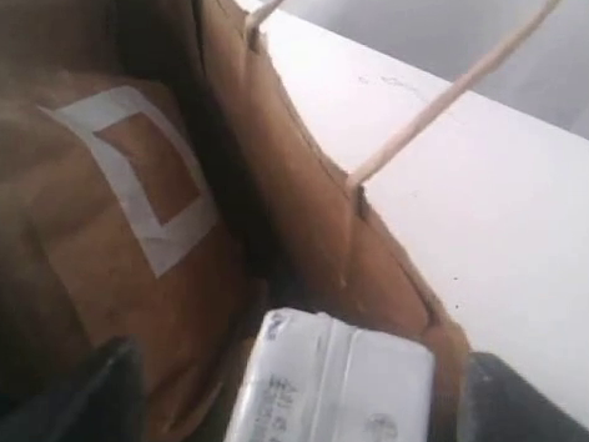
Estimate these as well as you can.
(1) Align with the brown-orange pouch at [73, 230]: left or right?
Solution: left
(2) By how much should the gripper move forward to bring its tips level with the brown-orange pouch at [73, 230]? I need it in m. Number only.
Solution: 0.072
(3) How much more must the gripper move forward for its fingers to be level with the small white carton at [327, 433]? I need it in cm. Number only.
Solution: 1.2
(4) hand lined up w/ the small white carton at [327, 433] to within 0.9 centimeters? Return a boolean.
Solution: false
